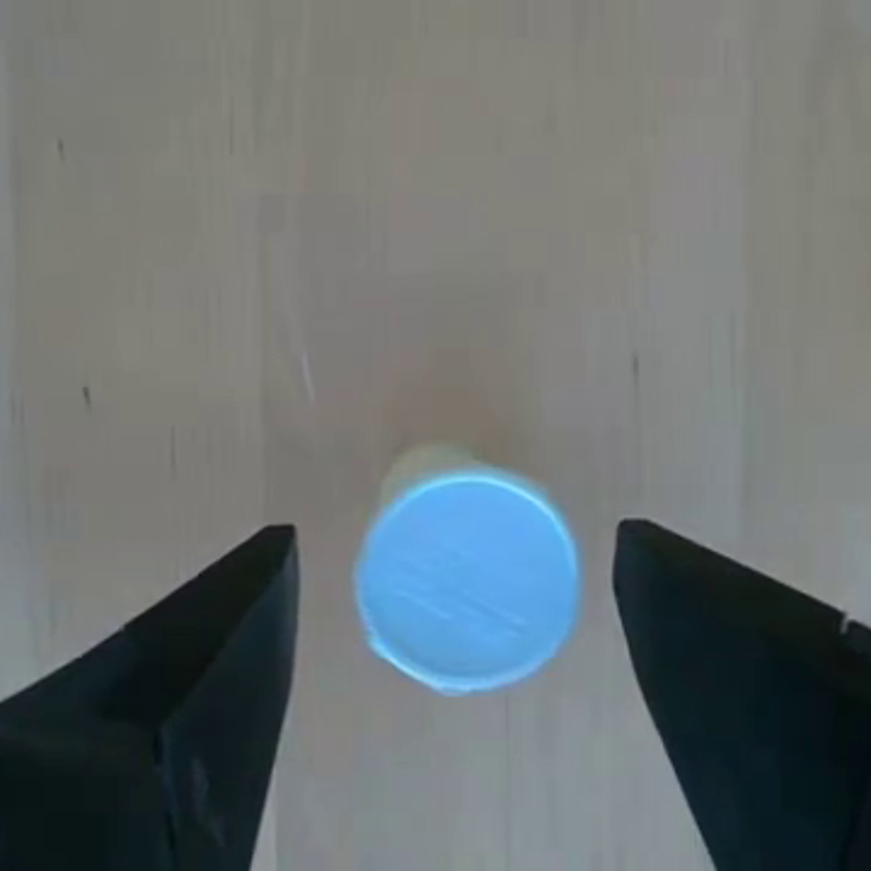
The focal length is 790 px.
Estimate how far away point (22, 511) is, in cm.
15.6
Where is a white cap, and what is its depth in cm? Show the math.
Pixel: (470, 564)
Endpoints: (356, 580), (577, 580)
Apparent size = 577 - 356 = 221 px
Real size ~ 2.6 cm
Distance from the camera = focal length * real size / apparent size = 790 * 2.6 / 221 = 9.3 cm
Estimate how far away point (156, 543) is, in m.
0.156
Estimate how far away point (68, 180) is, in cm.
15.2
